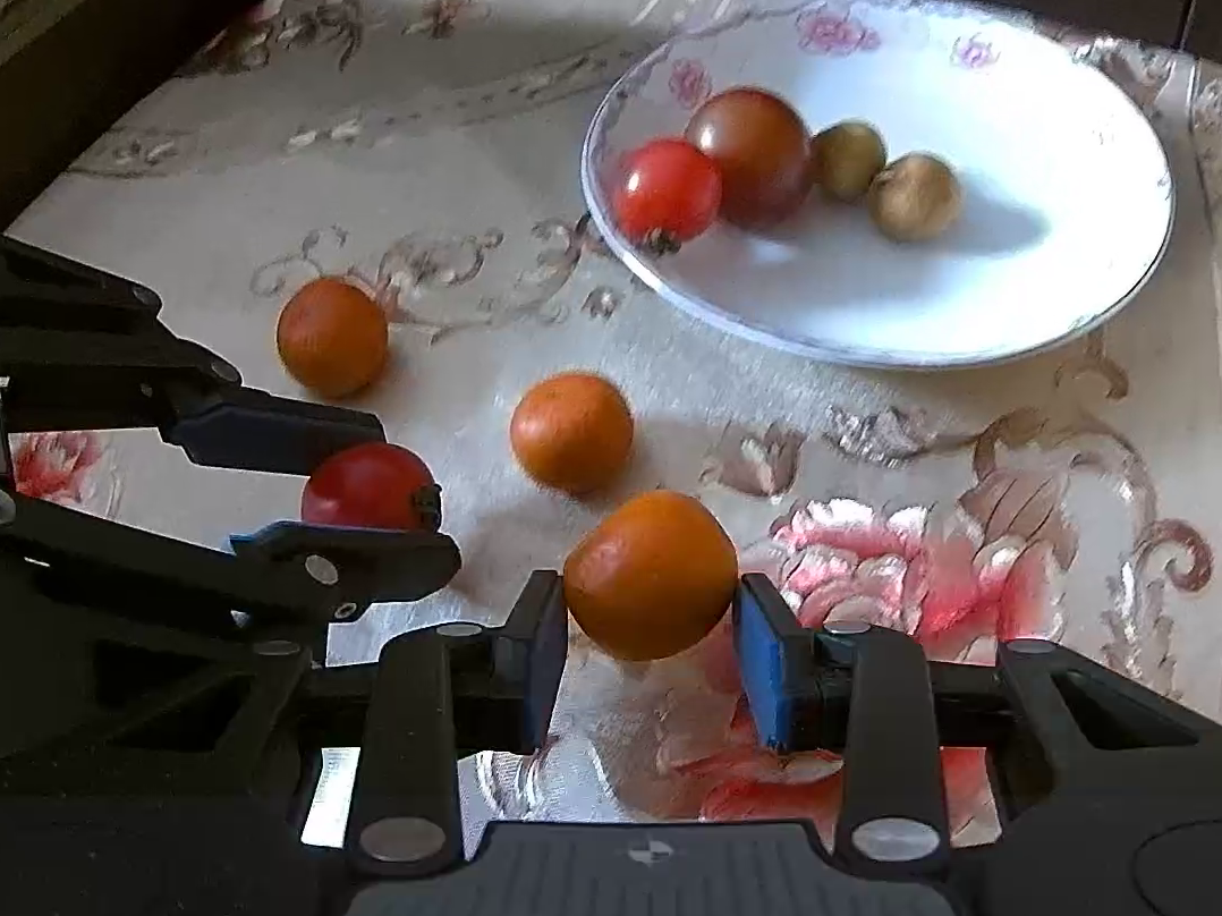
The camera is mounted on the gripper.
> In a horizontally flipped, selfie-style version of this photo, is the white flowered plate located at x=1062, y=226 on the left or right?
Left
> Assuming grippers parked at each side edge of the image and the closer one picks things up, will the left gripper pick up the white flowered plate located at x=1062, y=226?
No
